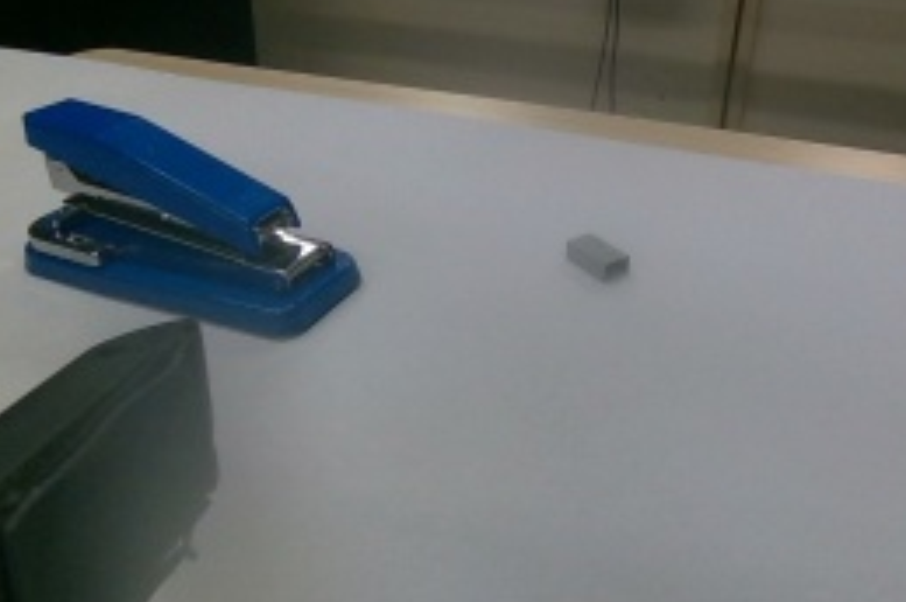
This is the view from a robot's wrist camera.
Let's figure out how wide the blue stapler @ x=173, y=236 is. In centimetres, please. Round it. 6 centimetres
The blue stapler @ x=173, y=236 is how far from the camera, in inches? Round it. 11 inches
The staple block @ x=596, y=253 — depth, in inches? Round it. 12 inches
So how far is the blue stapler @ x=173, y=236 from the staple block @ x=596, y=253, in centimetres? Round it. 16 centimetres
